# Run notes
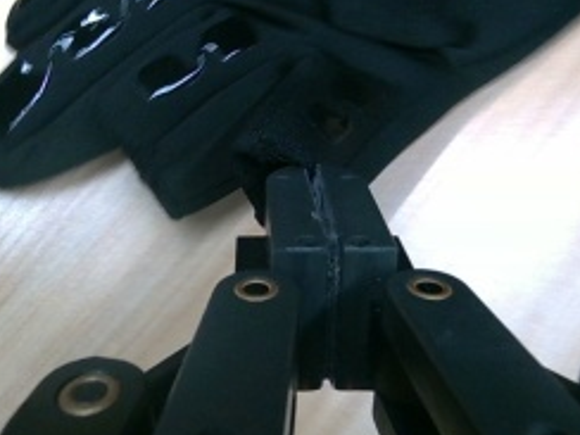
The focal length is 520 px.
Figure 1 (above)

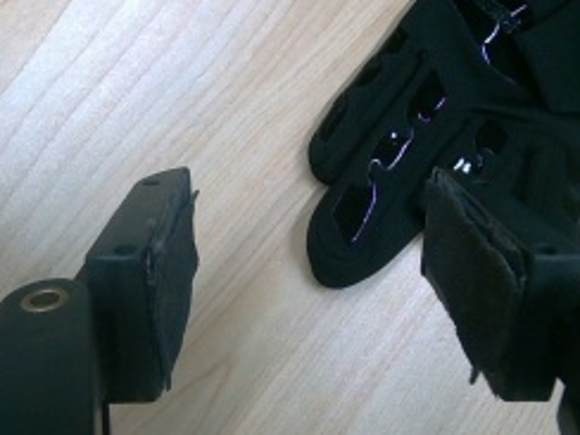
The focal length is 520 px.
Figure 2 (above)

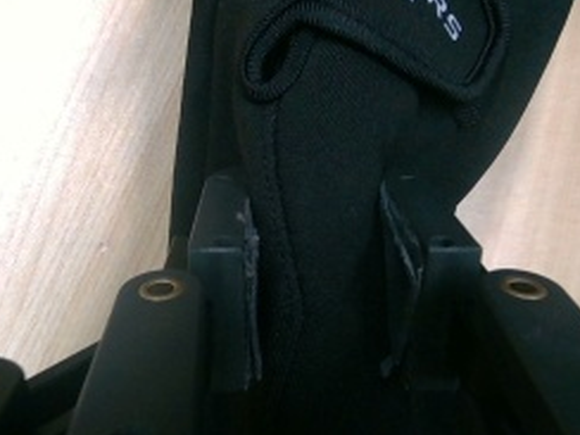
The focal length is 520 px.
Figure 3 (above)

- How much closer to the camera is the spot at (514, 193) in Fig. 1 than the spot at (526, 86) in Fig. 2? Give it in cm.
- 3.0cm
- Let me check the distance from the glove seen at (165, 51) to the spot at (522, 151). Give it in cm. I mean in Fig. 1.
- 10.6cm
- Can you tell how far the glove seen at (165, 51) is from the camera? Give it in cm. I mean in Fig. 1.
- 12.6cm
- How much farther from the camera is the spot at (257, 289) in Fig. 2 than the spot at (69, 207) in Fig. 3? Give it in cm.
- 2.6cm
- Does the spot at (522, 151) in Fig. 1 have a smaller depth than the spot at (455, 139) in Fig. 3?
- no
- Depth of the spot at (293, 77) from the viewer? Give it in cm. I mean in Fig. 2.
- 18.4cm
